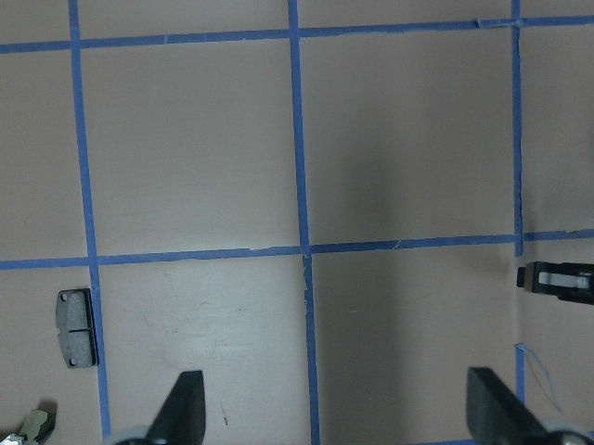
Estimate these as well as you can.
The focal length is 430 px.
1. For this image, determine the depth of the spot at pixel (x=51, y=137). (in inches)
18.7 inches
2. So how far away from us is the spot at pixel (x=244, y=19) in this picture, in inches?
18.5 inches
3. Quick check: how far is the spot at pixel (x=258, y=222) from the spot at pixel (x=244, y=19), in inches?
8.8 inches
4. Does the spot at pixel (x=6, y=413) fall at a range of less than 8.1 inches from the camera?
no
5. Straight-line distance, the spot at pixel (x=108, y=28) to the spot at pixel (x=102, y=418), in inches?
17.4 inches
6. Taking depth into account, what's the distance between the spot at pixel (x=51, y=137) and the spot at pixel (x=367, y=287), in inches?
15.4 inches
